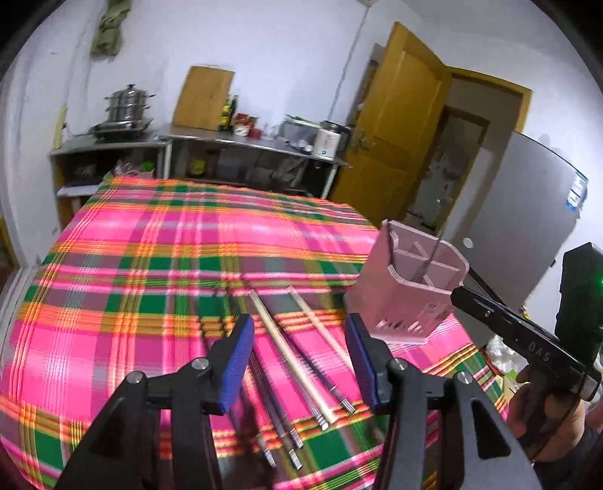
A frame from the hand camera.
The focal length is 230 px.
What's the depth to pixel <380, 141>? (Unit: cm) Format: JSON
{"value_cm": 147.6}
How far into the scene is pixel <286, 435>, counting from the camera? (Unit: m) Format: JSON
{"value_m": 0.172}
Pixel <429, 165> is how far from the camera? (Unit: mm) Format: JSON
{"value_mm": 2982}
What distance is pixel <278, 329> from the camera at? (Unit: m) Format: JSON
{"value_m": 0.276}
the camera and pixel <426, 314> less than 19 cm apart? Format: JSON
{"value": false}
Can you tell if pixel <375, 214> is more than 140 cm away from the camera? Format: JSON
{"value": true}
